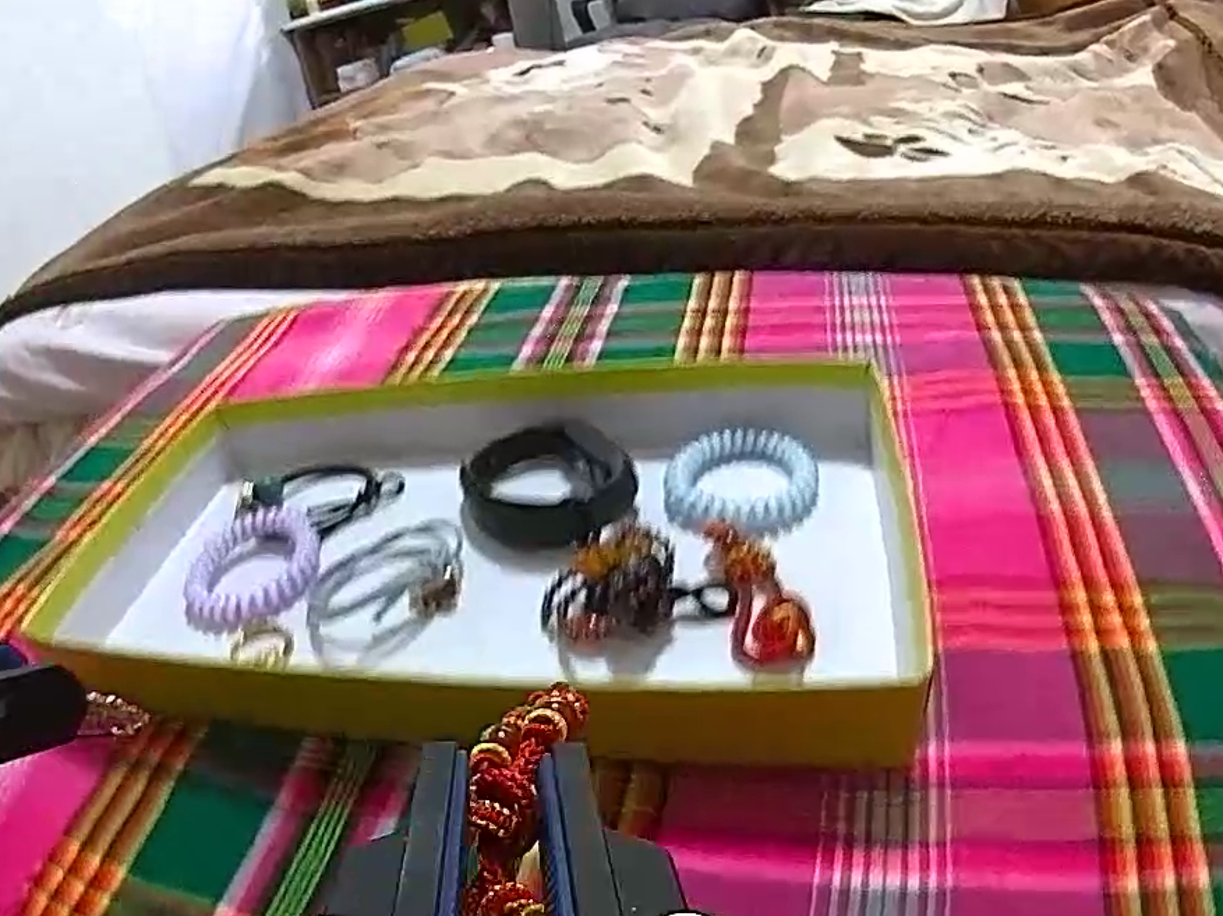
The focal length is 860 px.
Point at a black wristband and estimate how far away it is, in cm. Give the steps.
Position in the image: (605, 484)
Opposite edges: (463, 505), (634, 470)
Span in the image = √((634 − 463)² + (505 − 470)²) = 175 px
Real span ≈ 5.8 cm
Distance = focal length × real span / span in the image = 860 × 5.8 / 175 = 28.5 cm
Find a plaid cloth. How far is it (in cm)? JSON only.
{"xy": [1146, 830], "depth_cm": 15.5}
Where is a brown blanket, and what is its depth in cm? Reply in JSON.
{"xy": [1155, 138], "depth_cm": 73.4}
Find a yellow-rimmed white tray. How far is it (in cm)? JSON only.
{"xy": [675, 699], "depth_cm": 19.0}
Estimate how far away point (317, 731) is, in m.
0.244
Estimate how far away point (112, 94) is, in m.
1.640
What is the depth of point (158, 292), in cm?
72.5
